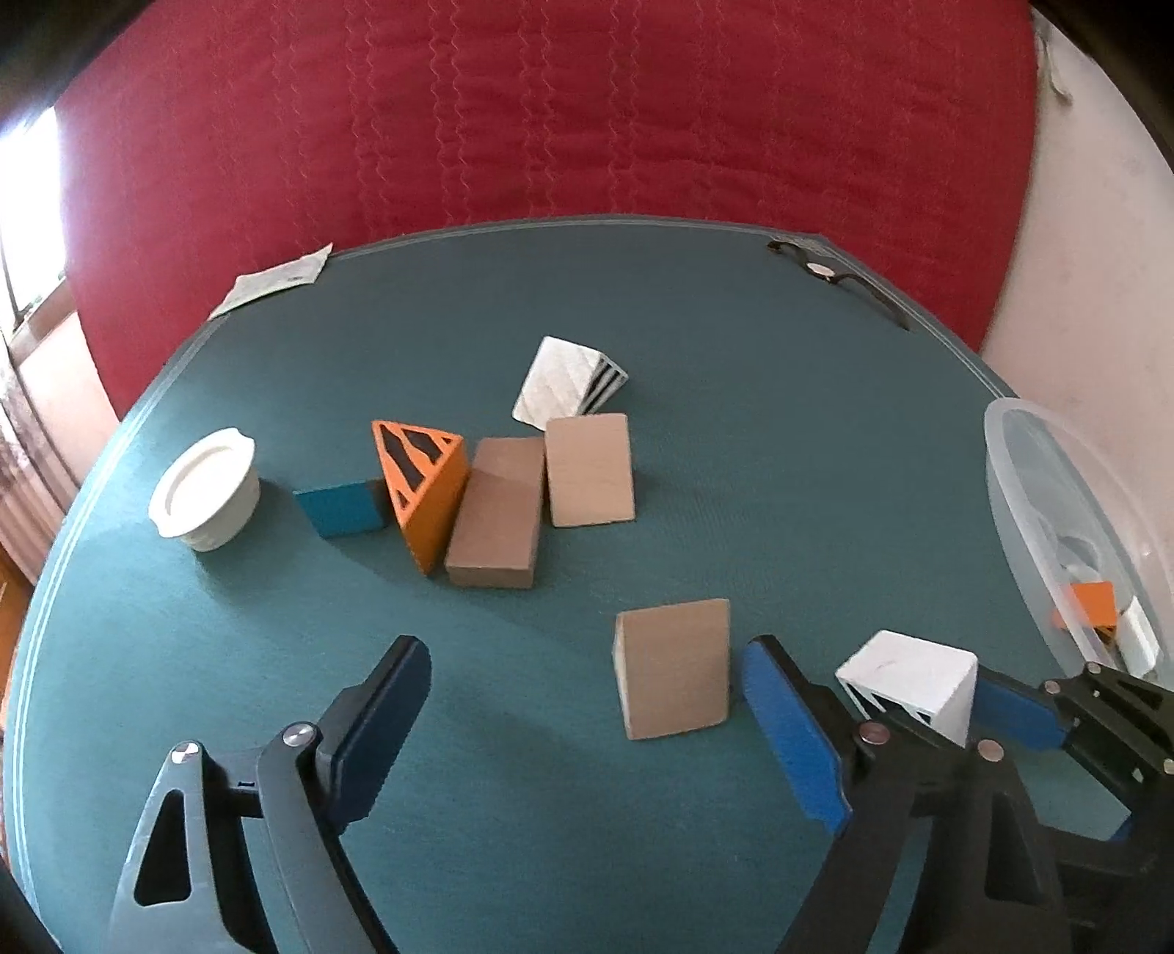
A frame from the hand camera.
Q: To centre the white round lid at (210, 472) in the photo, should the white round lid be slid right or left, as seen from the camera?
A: right
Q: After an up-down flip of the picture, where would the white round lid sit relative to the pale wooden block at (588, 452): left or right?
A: left
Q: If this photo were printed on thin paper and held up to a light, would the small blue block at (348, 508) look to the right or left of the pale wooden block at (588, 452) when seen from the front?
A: left
